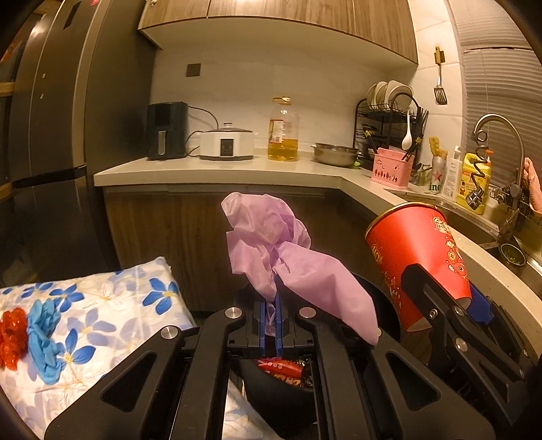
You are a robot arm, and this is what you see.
The blue-flowered cloth at column 112, row 305 is how far from the red paper cup at column 417, row 261?
Straight line: 0.444 m.
Which one is closer to the lens, the red paper cup at column 417, row 261 or the blue-flowered cloth at column 112, row 305, in this image?
The red paper cup is nearer the lens.
Can you estimate how far the counter at column 220, row 168 is from the black trash bin at column 271, row 389?
They're about 0.670 m apart.
What's the depth of the black trash bin at column 271, row 389 in this frame?
0.166 m from the camera.
does the counter at column 220, row 168 exceed 1 m in distance from the camera
True or false?
false
Compare the depth of the spot at pixel column 215, row 146 and the spot at pixel column 92, row 235; which is closer to the camera?
That would be the spot at pixel column 92, row 235.
How far is the spot at pixel column 149, row 309 to the spot at pixel column 349, row 123?
About 1.385 m.
